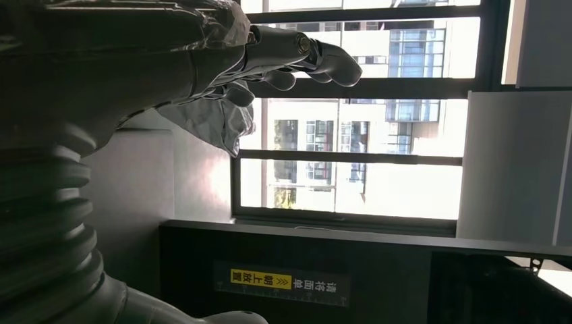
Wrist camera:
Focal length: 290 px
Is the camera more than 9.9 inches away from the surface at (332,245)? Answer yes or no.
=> Yes
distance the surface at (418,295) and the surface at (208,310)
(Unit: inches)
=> 11.2
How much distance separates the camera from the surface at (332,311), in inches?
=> 15.0
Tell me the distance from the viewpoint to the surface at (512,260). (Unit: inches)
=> 13.5
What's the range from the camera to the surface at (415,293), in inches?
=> 14.3
